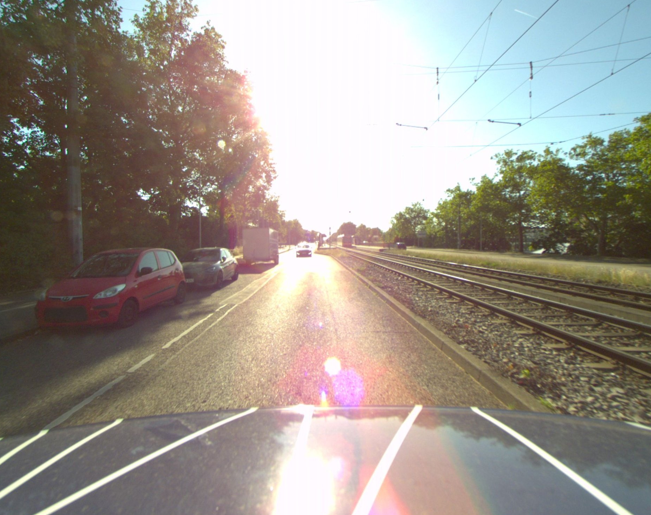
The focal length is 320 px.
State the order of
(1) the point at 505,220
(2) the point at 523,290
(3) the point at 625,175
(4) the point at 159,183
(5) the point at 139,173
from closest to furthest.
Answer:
(2) the point at 523,290
(5) the point at 139,173
(4) the point at 159,183
(3) the point at 625,175
(1) the point at 505,220

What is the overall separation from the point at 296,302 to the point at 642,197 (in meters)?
28.8

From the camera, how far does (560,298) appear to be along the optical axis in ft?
29.4

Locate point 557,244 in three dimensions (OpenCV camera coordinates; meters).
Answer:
(28.44, -1.58, 40.79)

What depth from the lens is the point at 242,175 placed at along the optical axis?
28935mm

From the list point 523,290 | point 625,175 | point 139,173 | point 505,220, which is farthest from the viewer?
point 505,220

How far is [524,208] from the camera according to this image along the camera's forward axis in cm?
3951

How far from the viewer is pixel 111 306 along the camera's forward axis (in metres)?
5.62

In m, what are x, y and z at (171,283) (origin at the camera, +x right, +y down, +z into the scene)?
(-3.92, 0.66, 7.87)

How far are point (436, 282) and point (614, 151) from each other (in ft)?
92.5

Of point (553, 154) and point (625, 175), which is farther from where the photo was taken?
point (553, 154)

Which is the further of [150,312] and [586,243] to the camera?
[586,243]

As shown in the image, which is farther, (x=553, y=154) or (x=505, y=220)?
(x=505, y=220)

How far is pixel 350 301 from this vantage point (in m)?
8.93

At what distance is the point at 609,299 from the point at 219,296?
36.3ft

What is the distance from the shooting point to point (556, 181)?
30573 mm

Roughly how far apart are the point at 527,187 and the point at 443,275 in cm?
3338

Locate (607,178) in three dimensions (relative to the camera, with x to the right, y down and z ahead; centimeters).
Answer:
(2450, -690, 2886)

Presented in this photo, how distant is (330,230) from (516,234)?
2943 centimetres

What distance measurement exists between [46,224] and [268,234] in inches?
495

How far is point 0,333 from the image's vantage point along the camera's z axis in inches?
229

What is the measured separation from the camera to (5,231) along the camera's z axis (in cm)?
990

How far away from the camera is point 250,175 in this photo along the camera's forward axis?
37.1 meters
